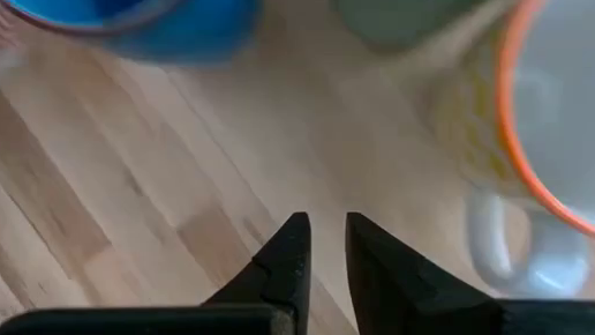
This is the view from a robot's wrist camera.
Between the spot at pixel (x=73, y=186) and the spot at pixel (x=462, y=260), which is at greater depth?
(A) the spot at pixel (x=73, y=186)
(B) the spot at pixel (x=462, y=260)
A
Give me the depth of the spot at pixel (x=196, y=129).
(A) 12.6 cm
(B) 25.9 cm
B
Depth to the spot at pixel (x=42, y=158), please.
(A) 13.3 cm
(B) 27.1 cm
B
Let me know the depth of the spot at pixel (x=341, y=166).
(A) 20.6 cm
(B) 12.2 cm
A
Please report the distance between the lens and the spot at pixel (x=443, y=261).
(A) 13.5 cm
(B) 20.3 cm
B
